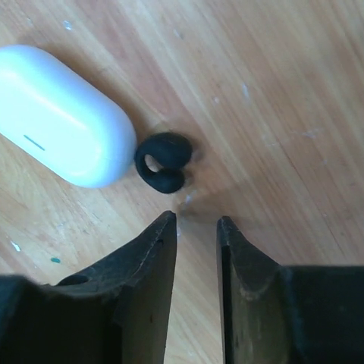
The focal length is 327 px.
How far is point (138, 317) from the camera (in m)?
0.077
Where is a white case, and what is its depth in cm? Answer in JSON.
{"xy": [53, 114], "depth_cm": 11.8}
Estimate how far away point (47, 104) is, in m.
0.117
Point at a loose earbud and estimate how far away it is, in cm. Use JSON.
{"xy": [164, 160], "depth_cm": 12.9}
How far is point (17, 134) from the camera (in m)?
0.126
